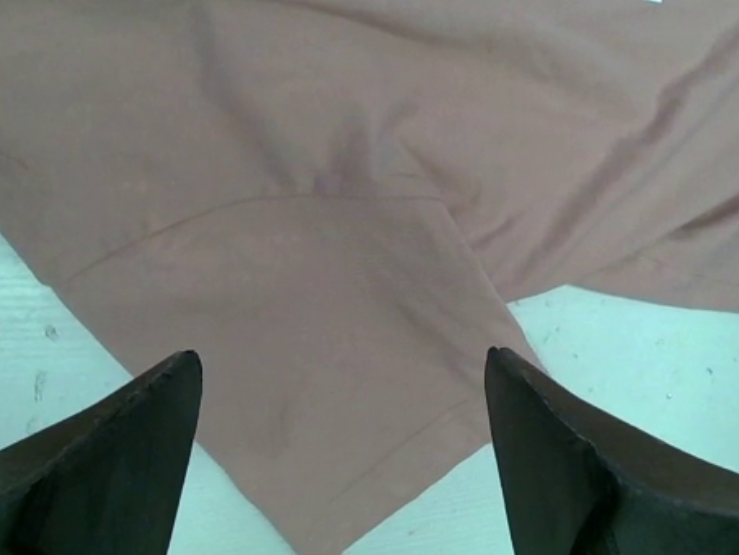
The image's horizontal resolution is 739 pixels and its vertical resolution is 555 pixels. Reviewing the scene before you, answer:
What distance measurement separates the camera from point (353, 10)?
252 mm

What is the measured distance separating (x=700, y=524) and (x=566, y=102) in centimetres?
26.9

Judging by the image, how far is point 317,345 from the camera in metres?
0.285

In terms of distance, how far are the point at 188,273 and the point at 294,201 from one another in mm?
52

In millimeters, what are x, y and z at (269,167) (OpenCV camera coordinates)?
(-40, -45, 257)

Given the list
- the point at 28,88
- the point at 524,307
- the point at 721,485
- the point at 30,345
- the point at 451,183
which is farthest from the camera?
the point at 524,307

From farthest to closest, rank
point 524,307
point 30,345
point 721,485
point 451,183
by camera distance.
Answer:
point 524,307 > point 451,183 > point 30,345 > point 721,485

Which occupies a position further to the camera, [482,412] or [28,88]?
[482,412]

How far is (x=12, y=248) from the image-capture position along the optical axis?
0.237 meters

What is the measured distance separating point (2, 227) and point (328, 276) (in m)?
0.126

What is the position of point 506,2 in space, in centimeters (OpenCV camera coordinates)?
(6.0, -12.1, 27.2)

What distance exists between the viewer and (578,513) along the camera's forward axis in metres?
0.085

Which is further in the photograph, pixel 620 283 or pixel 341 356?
pixel 620 283

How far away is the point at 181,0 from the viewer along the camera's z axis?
23.1 centimetres

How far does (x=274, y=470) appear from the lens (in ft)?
0.964

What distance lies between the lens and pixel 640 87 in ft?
1.004

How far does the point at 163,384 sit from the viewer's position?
0.121 meters

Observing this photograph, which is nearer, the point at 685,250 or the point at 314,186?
the point at 314,186

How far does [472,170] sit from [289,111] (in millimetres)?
87

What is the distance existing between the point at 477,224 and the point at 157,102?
0.149m

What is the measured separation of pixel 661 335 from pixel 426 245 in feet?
0.532

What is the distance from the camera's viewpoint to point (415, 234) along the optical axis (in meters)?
0.279

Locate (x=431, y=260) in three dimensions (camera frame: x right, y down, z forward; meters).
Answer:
(0.028, -0.008, 0.284)
